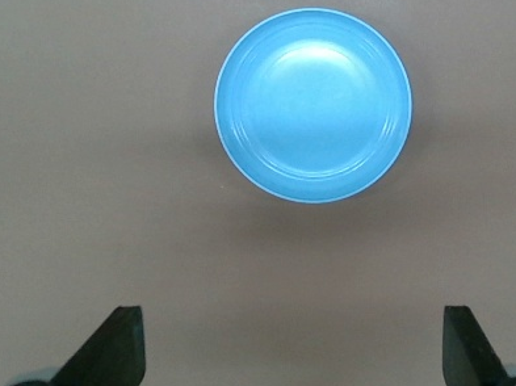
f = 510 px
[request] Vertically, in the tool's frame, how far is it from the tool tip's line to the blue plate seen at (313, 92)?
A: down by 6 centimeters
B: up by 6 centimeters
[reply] B
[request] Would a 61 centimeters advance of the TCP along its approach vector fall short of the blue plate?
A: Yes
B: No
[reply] B
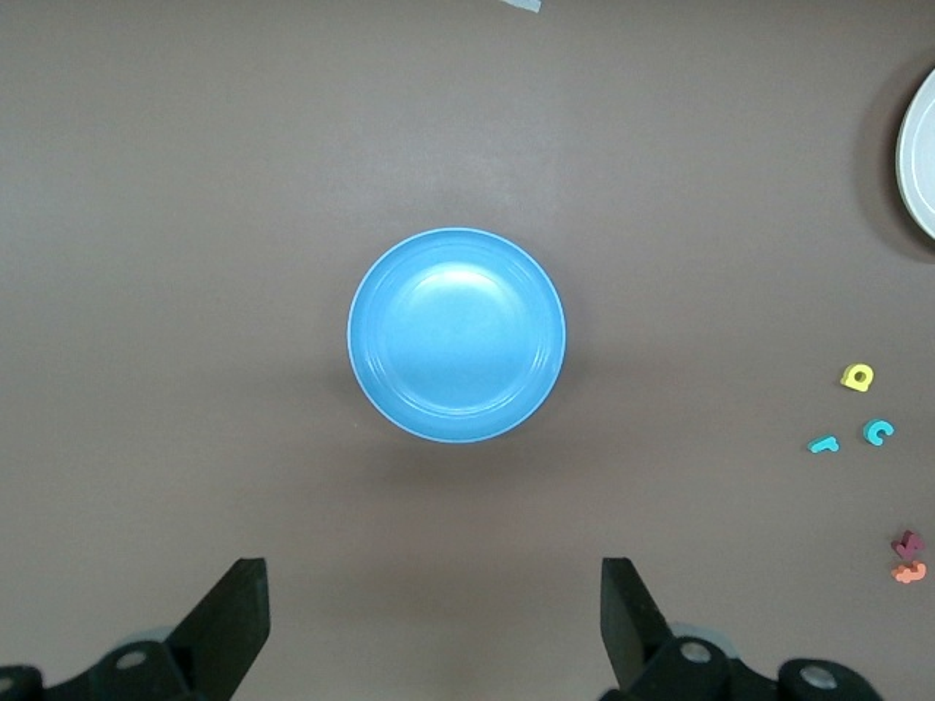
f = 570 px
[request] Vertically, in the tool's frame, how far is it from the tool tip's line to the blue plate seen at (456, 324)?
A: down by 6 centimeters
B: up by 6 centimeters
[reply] B
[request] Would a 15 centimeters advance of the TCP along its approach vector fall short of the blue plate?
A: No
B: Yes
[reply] B
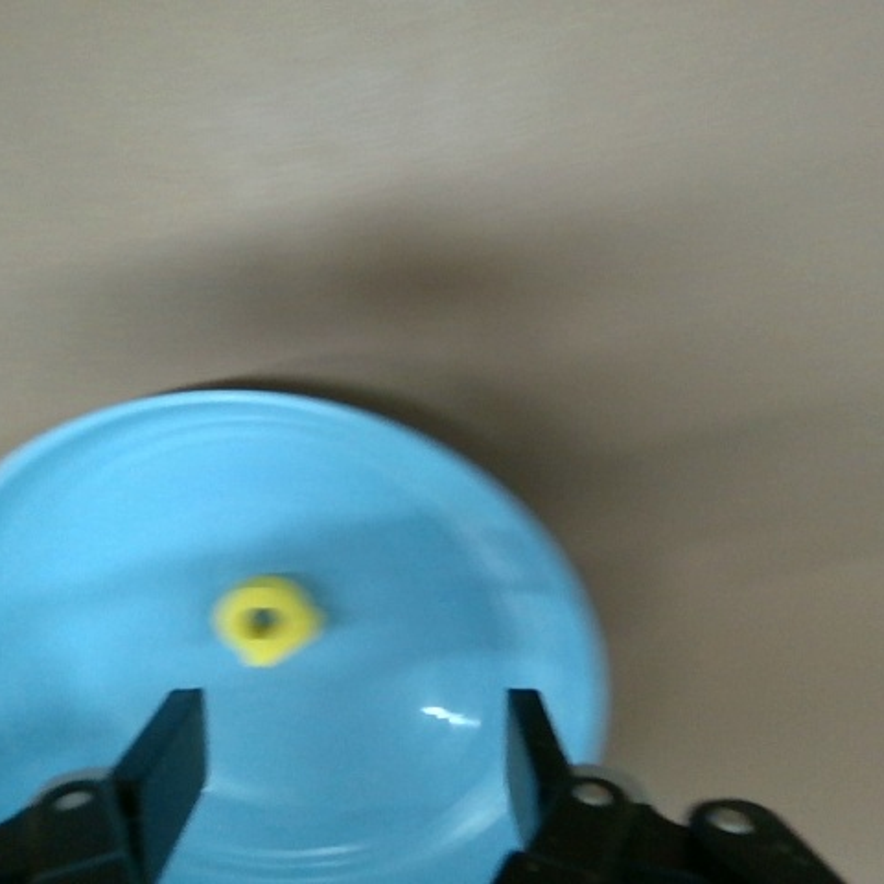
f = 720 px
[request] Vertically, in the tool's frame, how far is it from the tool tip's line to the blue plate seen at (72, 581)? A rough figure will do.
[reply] up by 2 centimeters
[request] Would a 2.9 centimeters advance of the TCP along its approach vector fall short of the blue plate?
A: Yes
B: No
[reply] A
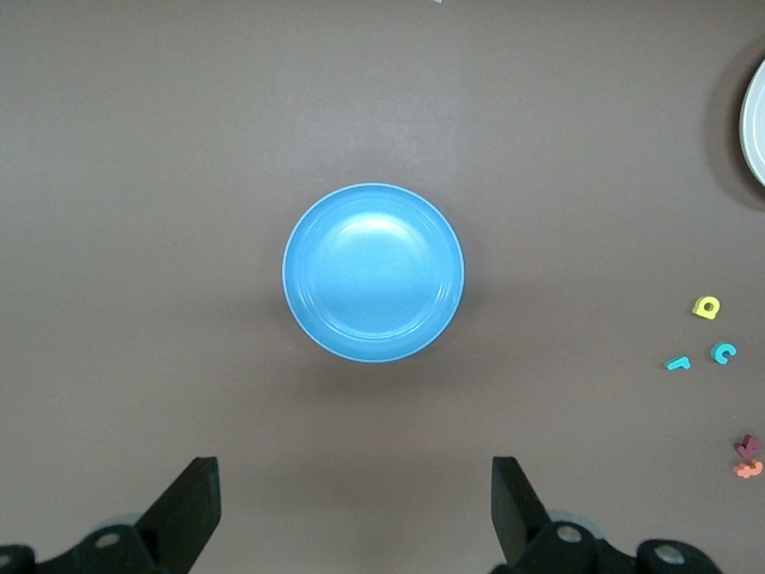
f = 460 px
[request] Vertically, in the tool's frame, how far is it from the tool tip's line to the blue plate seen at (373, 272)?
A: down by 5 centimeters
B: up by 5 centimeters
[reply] B
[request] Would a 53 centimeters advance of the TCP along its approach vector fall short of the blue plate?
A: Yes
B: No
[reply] B
